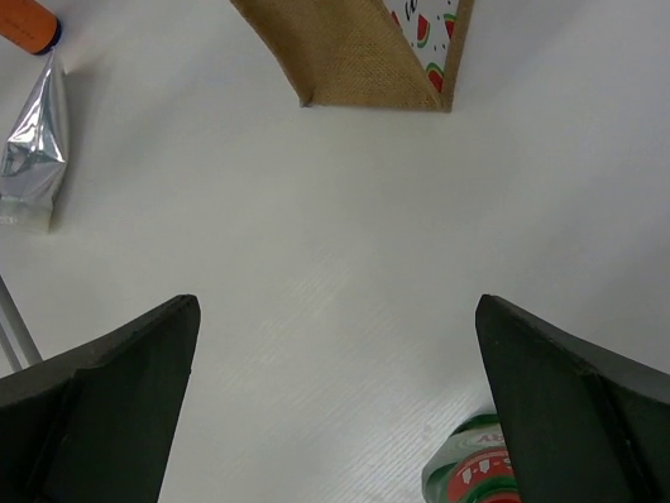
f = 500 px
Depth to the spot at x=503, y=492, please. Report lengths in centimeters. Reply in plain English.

The estimated depth of the spot at x=503, y=492 from the camera is 17.4cm.

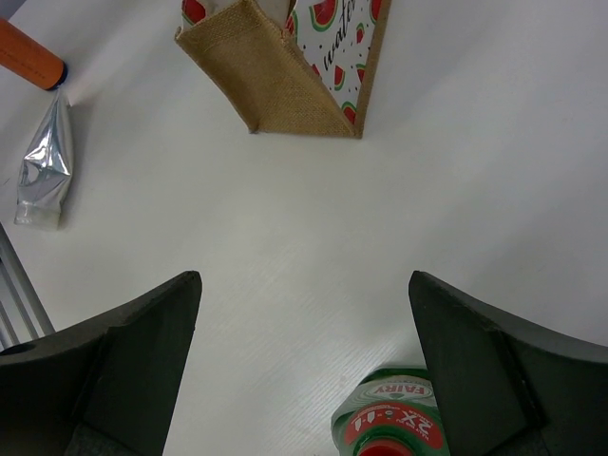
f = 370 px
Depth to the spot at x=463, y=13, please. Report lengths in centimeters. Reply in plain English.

The estimated depth of the spot at x=463, y=13 from the camera is 39.6cm.

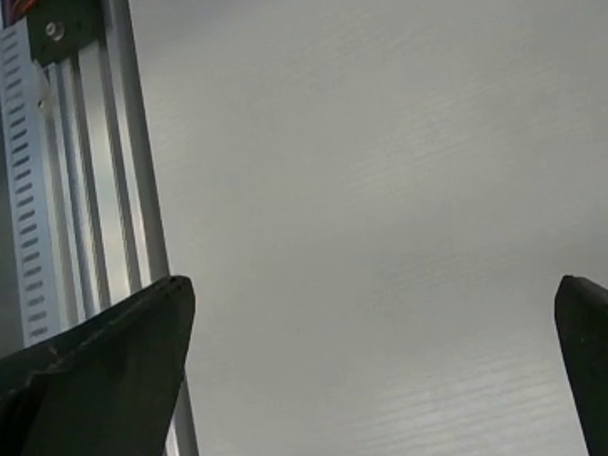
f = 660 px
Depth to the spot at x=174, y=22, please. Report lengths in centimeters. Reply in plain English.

The estimated depth of the spot at x=174, y=22 from the camera is 44.9cm.

